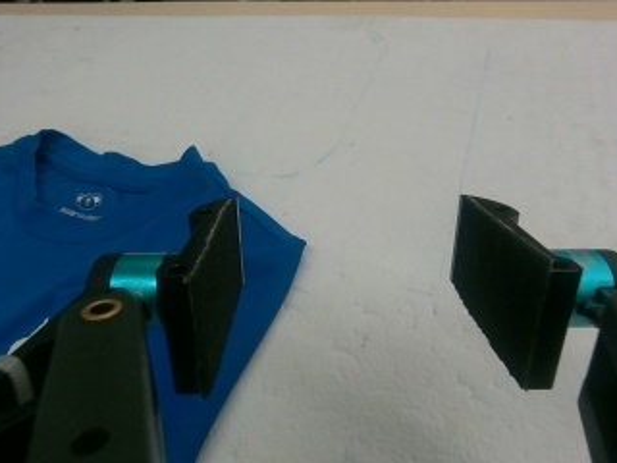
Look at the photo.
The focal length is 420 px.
Quick one: how much further out is the shirt seen at (43,232) than the point at (334,375), in m?
0.071 m.
Can you estimate how far the point at (278,60) is from the point at (257,45), in m?
0.037 m.
Depth estimate for the point at (186,299), please. (in m)
0.075 m.
Of the point at (257,45) and the point at (380,299), which lies nearer to the camera?
The point at (380,299).
